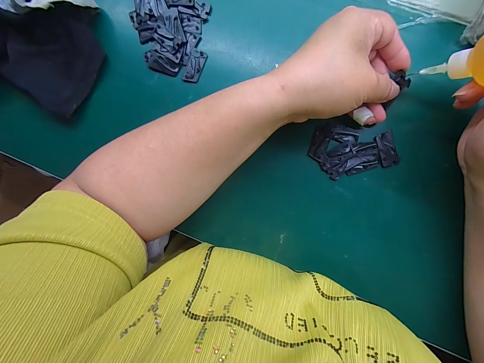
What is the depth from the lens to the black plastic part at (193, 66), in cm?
26.1
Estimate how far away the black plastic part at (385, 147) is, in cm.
24.2
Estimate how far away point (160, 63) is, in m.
0.261
